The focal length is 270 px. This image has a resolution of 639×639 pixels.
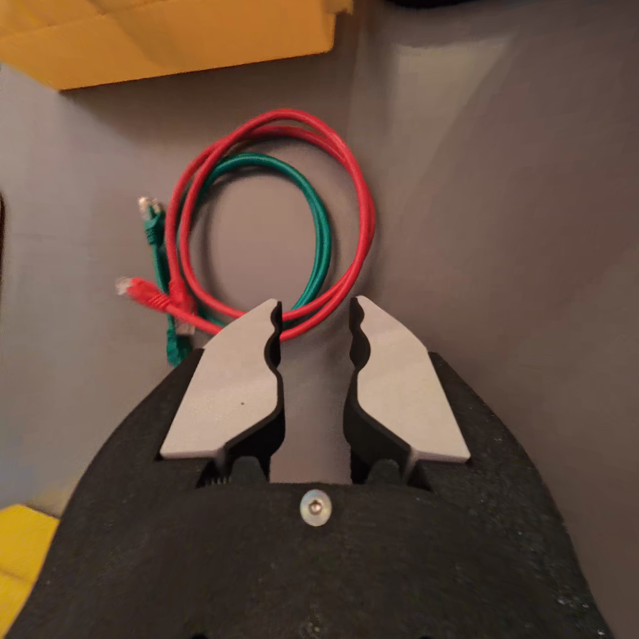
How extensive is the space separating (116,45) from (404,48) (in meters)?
0.200

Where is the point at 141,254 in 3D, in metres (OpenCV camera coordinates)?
(-0.150, -0.055, 0.226)

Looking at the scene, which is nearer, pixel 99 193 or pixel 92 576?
pixel 92 576

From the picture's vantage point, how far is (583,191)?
150 millimetres

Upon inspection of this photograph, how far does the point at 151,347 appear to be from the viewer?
0.735 feet

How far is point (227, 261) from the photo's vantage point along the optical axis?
0.206m

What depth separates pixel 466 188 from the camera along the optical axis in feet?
0.540

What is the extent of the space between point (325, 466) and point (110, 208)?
278 mm

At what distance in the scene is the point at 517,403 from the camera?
0.158 meters

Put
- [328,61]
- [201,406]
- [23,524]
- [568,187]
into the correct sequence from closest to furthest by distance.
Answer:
[201,406], [568,187], [328,61], [23,524]

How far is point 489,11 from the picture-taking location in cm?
16.0

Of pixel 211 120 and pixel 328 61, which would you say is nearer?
pixel 328 61

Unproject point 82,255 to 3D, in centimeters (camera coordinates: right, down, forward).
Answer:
(-21.5, -5.8, 24.3)

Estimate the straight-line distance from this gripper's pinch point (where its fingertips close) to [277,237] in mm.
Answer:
79

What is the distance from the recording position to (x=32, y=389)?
10.14 inches

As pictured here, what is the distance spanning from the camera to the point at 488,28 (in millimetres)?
160

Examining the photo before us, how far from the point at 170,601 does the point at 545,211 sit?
217mm

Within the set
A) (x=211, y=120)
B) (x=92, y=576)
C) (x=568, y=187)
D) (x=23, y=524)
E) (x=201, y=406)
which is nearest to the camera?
(x=92, y=576)

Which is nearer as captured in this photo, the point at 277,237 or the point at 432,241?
the point at 432,241

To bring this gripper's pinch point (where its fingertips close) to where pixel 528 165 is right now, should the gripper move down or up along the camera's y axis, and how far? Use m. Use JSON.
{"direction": "up", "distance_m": 0.081}

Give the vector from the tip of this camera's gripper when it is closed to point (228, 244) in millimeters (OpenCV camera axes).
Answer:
(-69, -49, 62)

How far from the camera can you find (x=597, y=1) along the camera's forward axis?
0.147m

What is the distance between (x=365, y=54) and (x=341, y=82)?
22 mm

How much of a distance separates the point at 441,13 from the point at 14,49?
0.306 meters

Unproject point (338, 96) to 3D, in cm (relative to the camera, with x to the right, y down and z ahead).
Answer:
(1.3, -15.3, 18.4)

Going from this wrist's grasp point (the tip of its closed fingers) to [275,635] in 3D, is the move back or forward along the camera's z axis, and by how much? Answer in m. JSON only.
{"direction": "back", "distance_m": 0.108}

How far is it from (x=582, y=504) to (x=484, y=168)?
0.201 metres
